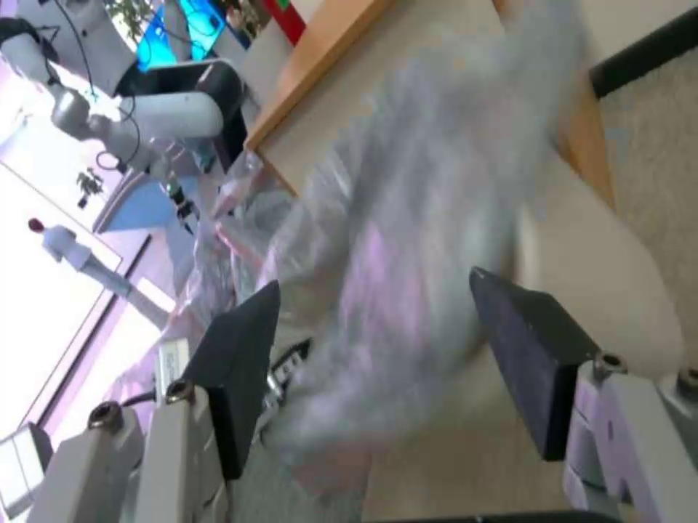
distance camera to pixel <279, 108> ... 49.9 cm
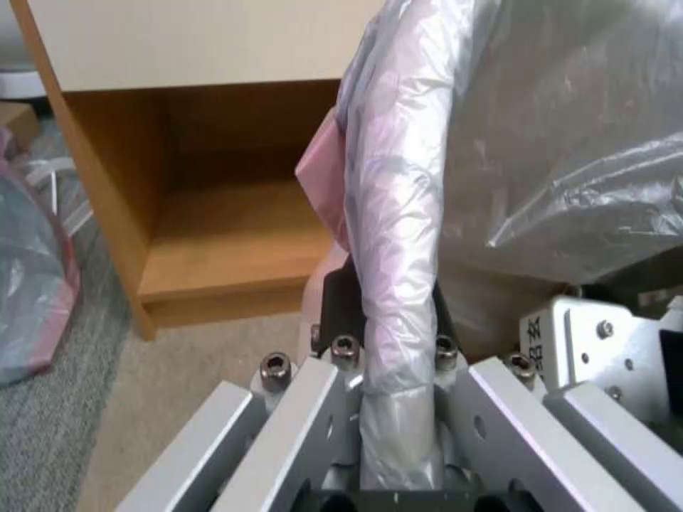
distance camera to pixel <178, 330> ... 51.1 cm
